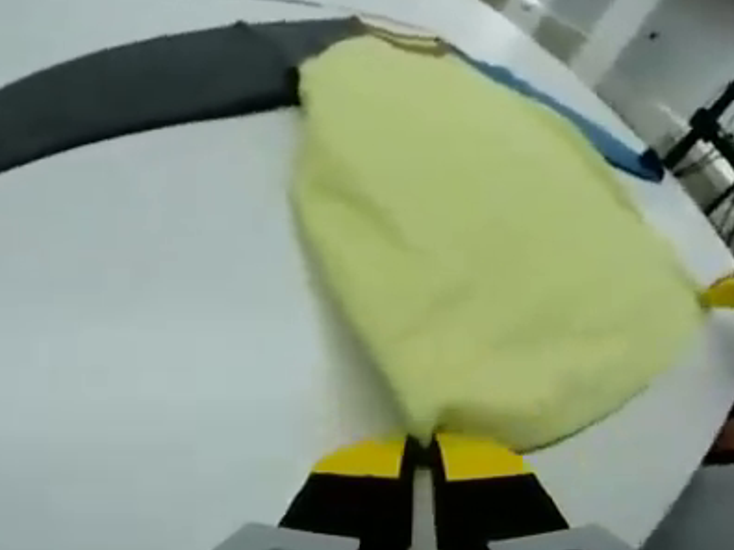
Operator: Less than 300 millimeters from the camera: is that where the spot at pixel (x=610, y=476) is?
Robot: yes
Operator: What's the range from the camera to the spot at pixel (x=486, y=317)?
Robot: 170 millimeters
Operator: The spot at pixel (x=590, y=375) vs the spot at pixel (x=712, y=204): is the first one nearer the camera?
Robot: yes
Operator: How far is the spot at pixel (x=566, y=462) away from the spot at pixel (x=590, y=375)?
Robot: 51 millimeters
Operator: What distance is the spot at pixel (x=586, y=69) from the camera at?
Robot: 3412 millimeters
